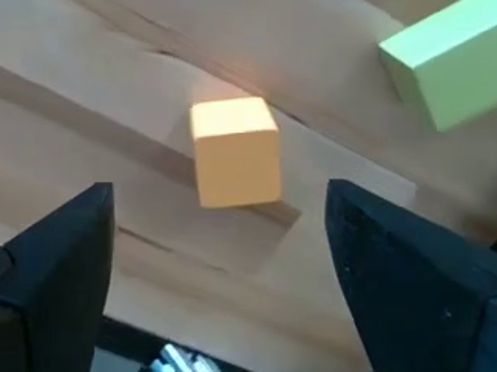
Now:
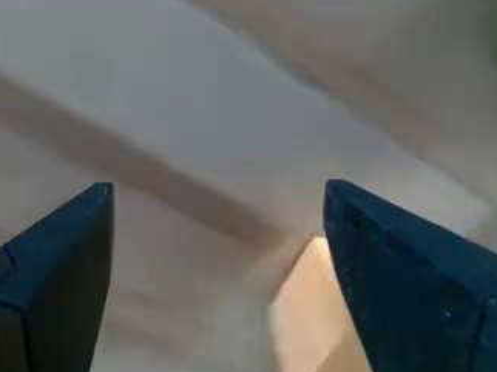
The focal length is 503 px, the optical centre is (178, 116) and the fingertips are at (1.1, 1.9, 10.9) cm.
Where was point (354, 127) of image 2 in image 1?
[327, 142]
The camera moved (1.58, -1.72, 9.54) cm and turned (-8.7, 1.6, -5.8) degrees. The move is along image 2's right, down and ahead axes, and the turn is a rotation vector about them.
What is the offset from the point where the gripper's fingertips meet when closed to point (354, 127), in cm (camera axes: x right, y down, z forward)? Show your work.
Match in image 1: (327, 142)
Lens distortion: small
Without the rotation = (327, 142) rotated by (8.7, -1.6, 5.8) degrees = (313, 80)
Parallax in y = 80 − 127 = -47 px
Pixels from centre = 80 − 116 = -36 px
Depth = (focal length × move down − pixels from centre × move ahead) ÷ parallax = (503 × (-1.72) − (-36) × 9.54) ÷ (-47) = (-865.16 − (-343.44)) ÷ (-47) = -521.72 ÷ (-47) = 11.1 cm
Right of the camera = (x − centre x) × depth ÷ focal length = (354 − 178) × 11.1 ÷ 503 = 3.9 cm
Down from the camera = (y − centre y) × depth ÷ focal length = (127 − 116) × 11.1 ÷ 503 = 0.2 cm
Offset = (right, down, depth) − fingertips = (3.9, 0.2, 11.1) − (1.1, 1.9, 10.9) = (2.8, -1.7, 0.2) cm
Is that point where the fingertips would close? maybe
